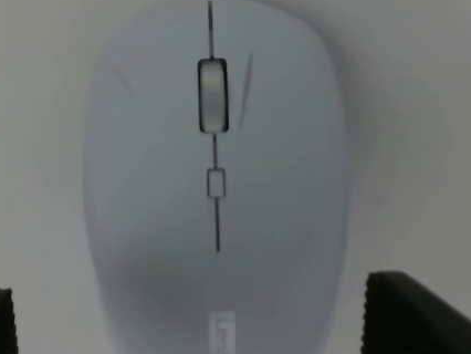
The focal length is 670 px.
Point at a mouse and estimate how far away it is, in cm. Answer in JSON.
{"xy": [215, 191], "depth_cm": 13.9}
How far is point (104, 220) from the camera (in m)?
0.146
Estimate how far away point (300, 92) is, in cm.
14.2
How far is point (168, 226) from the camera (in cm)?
14.1
